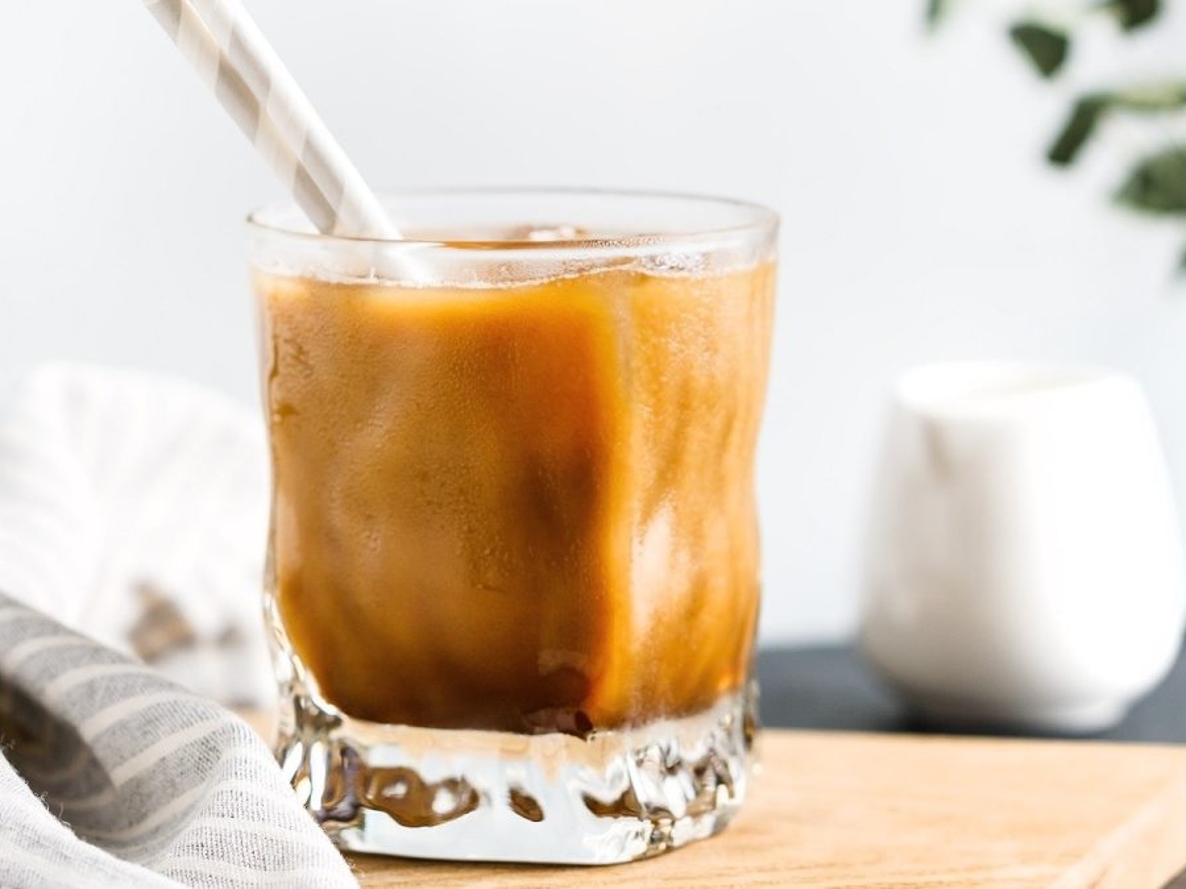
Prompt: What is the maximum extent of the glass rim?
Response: About 3.4 in.

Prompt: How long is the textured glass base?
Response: About 2.8 in.

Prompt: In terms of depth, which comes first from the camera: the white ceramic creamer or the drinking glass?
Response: The drinking glass.

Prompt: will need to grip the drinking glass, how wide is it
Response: About 3.0 in.

